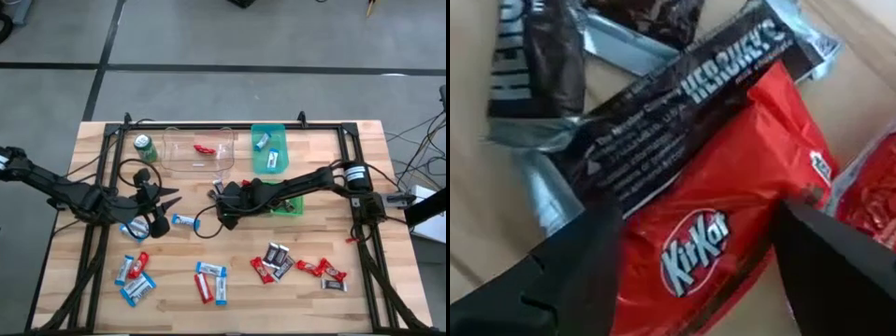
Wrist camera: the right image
[request] How far away does the red bar at (704, 250) sit from the point where this was shot (centimeters)?
[reply] 10 centimetres
